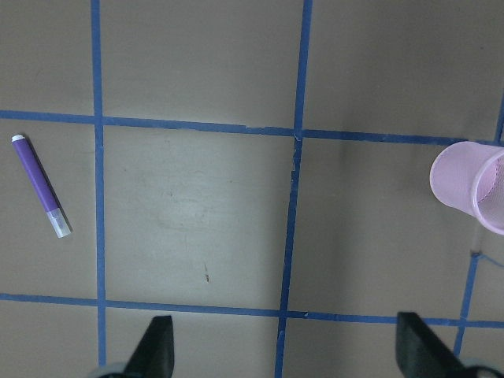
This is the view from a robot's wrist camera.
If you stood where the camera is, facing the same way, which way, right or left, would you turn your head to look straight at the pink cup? Right
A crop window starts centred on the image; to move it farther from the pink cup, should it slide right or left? Left
